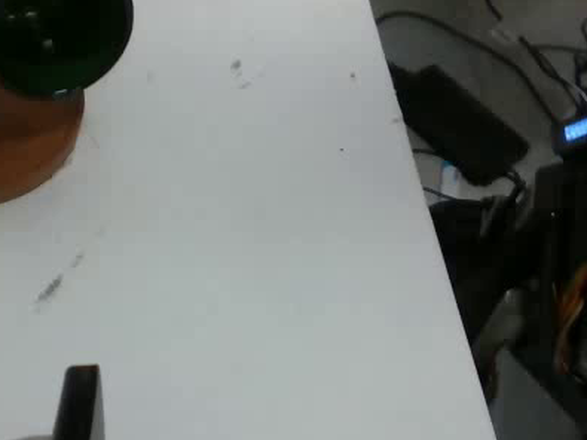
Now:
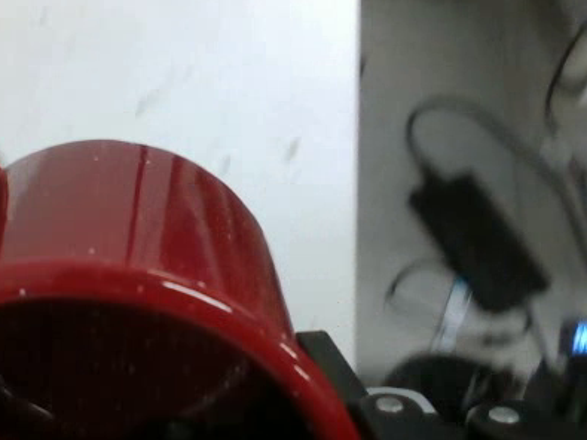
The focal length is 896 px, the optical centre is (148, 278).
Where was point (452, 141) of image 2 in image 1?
[410, 45]
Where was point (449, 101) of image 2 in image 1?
[399, 13]
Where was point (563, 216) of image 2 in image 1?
[524, 89]
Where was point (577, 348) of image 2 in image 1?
[569, 137]
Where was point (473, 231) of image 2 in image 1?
[448, 112]
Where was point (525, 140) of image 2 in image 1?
[474, 34]
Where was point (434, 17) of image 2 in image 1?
out of view
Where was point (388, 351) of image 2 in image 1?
hidden
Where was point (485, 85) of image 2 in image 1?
out of view
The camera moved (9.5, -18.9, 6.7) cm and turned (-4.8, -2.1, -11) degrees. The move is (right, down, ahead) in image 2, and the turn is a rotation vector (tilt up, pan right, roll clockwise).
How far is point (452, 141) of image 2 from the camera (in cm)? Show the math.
In image 1: (410, 45)
Lens distortion: small
With the camera's turn undone = (410, 45) rotated by (4.8, 2.1, 11) degrees = (501, 20)
Parallax in y = 20 - 141 = -121 px
Pixels from centre = 20 - 278 = -258 px
Depth = (focal length · move down - pixels from centre · move ahead) / parallax = (896 · (-18.9) - (-258) · 6.7) / (-121) = (-16934.4 - (-1728.6)) / (-121) = -15205.8 / (-121) = 125.7 cm
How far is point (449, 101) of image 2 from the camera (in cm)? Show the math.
In image 1: (399, 13)
Lens distortion: small
With the camera's turn undone = (399, 13) rotated by (4.8, 2.1, 11) degrees = (497, -15)
Parallax in y = -15 - 101 = -116 px
Pixels from centre = -15 - 278 = -293 px
Depth = (focal length · move down - pixels from centre · move ahead) / parallax = (896 · (-18.9) - (-293) · 6.7) / (-116) = (-16934.4 - (-1963.1)) / (-116) = -14971.3 / (-116) = 129.1 cm
